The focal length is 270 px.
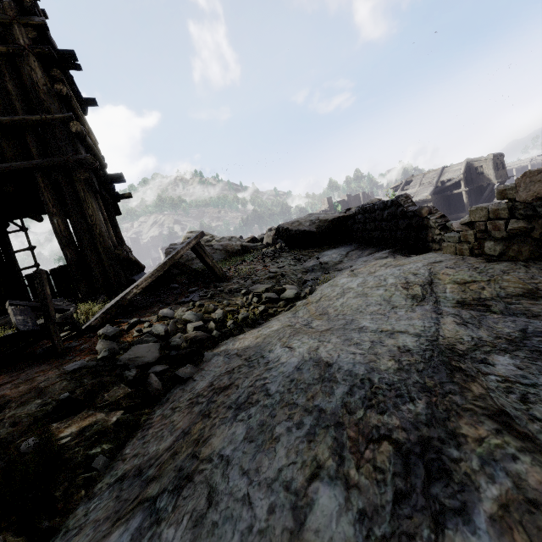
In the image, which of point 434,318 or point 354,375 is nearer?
point 354,375

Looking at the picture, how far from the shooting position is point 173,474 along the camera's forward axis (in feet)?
3.39

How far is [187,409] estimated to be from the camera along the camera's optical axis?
57.7 inches

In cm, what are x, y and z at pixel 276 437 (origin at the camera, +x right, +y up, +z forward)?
(2, -63, 103)

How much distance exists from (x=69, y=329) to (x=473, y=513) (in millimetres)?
3679

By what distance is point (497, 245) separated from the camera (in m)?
2.45

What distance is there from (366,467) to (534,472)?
381mm

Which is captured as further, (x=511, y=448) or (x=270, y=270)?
(x=270, y=270)

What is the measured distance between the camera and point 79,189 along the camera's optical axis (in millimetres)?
5625

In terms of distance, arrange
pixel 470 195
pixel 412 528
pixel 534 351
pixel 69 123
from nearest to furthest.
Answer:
pixel 412 528 < pixel 534 351 < pixel 69 123 < pixel 470 195

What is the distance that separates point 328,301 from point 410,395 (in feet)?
5.65

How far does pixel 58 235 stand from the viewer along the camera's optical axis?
5496 mm

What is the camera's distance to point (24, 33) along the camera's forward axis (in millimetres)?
5320

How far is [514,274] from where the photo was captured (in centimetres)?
195

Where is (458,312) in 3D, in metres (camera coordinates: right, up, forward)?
(1.16, -0.26, 1.68)

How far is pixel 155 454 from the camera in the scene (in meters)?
1.18

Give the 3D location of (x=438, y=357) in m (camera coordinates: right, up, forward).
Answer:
(0.75, -0.39, 1.22)

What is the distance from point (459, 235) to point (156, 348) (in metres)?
3.18

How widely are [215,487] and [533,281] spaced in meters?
2.22

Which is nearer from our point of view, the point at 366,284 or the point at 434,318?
the point at 434,318

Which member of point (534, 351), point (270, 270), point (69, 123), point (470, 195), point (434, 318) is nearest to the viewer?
point (534, 351)

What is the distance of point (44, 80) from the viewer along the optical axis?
5.43 m

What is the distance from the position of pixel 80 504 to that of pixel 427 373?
1.45 metres
